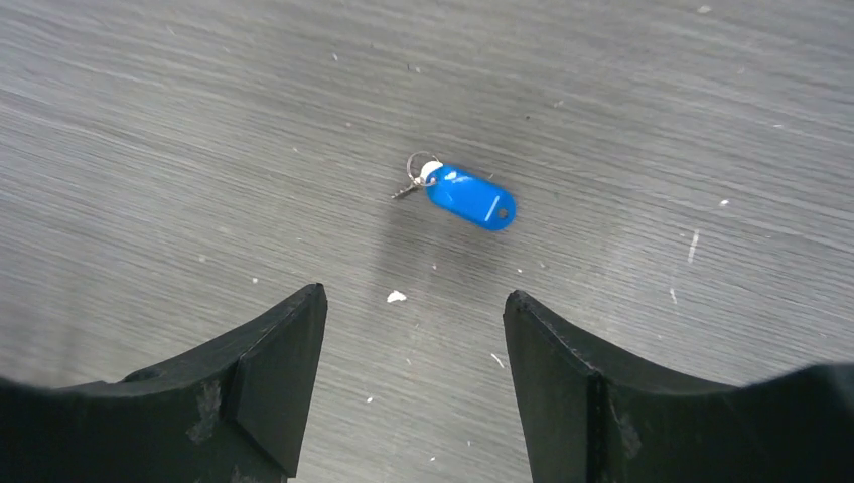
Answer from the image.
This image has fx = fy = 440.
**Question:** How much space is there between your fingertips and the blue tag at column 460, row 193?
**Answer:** About 9.1cm.

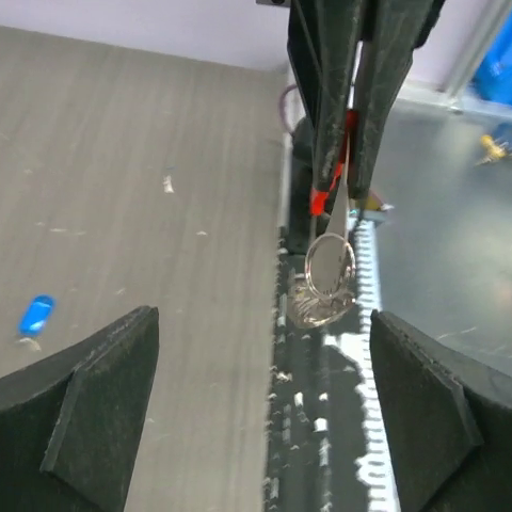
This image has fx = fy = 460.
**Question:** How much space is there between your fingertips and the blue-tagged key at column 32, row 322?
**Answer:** About 41.6cm.

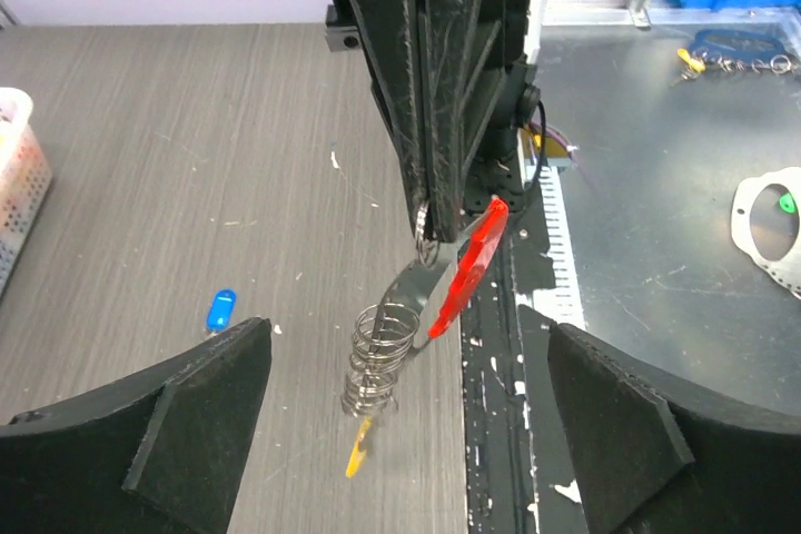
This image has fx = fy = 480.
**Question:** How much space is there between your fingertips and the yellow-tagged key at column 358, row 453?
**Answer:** About 33.5cm.

